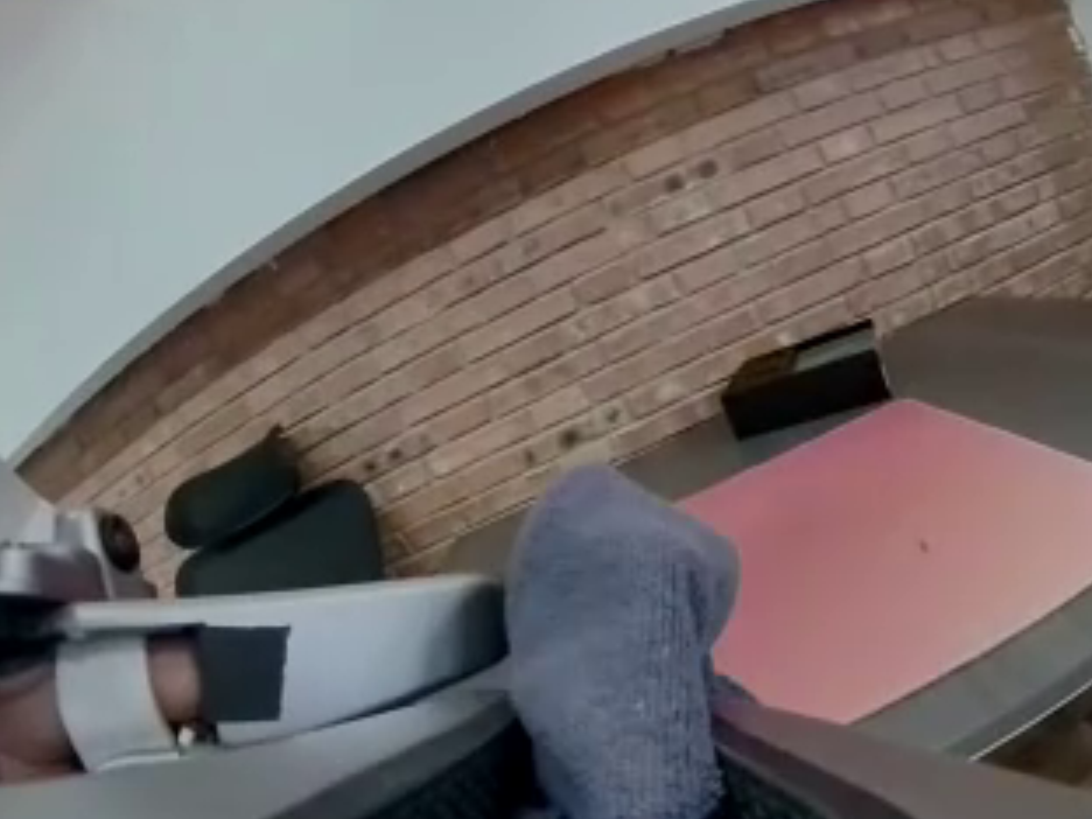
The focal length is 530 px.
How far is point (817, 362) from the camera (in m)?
0.797
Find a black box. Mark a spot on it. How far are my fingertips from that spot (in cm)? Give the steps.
Where the fingertips would meet: pixel (569, 680), depth ≈ 10.7 cm
Black box: pixel (831, 372), depth ≈ 74.3 cm
Forward = object depth - fingertip depth = 74.3 - 10.7 = 63.6 cm
Right of the fingertips ≈ 34.5 cm
Down from the fingertips ≈ -14.0 cm
Distance = √(forward² + right² + down²) = √(63.6² + 34.5² + (-14.0)²) = 73.7 cm
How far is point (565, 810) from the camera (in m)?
0.082
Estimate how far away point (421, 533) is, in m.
1.068
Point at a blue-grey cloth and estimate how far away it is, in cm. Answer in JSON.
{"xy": [621, 593], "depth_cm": 9.6}
